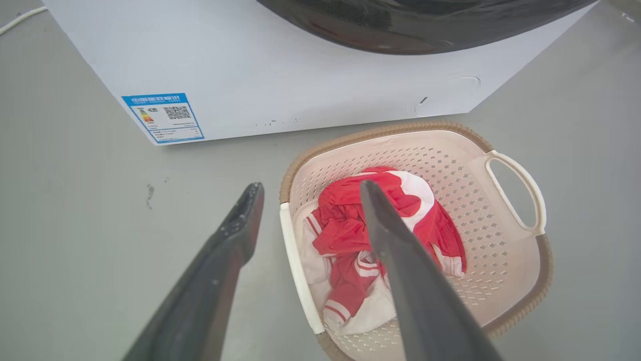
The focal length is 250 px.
Judge whether the spot at pixel (407, 130) lies more than 70 cm away from the camera. Yes or no?
Answer:
no
In this image, which is closer: the spot at pixel (186, 113) or the spot at pixel (573, 58)?
Answer:
spot at pixel (186, 113)
Work out whether the spot at pixel (45, 167) or the spot at pixel (152, 62) is the more distant one.
Answer:
spot at pixel (45, 167)
In this image, which is closer: the spot at pixel (102, 316) or the spot at pixel (446, 35)?
Answer:
spot at pixel (446, 35)
